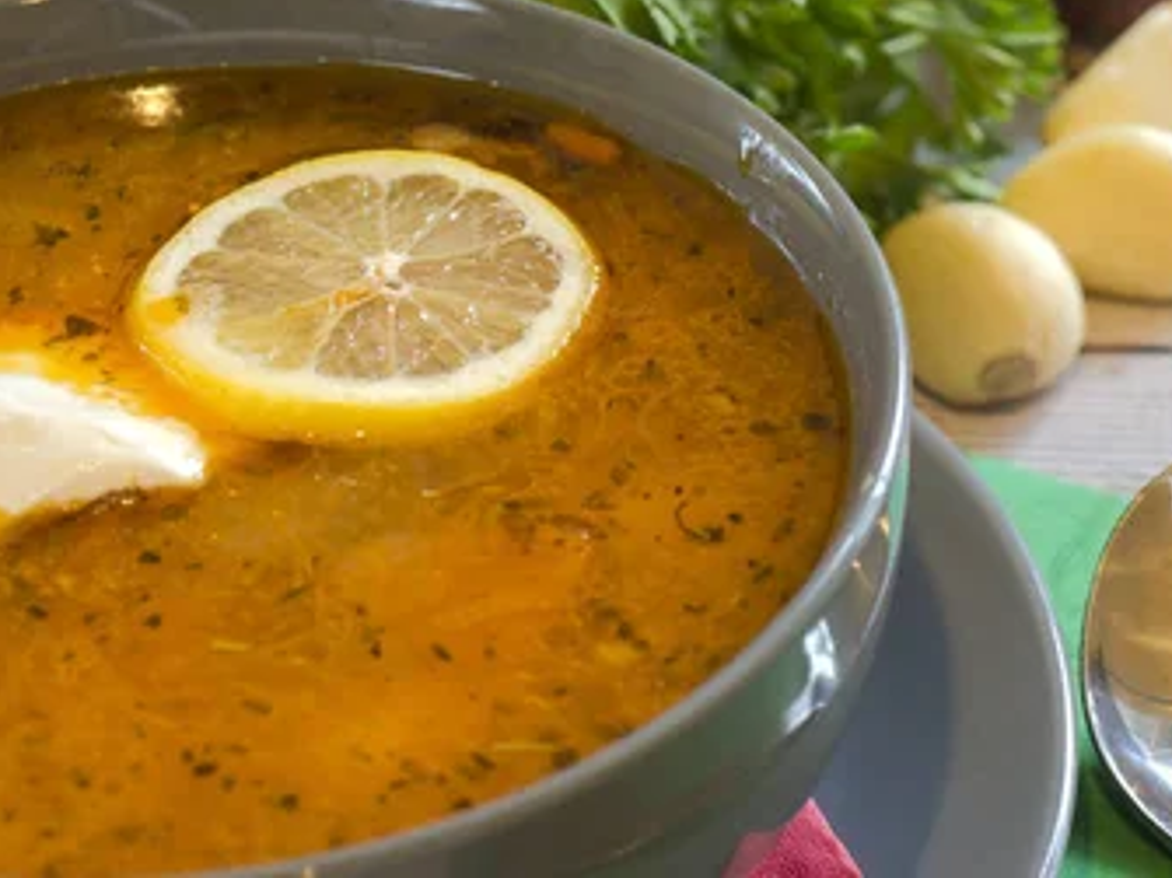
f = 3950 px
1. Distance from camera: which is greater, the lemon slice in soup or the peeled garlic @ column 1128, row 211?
The peeled garlic.
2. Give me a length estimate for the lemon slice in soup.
4.9 cm.
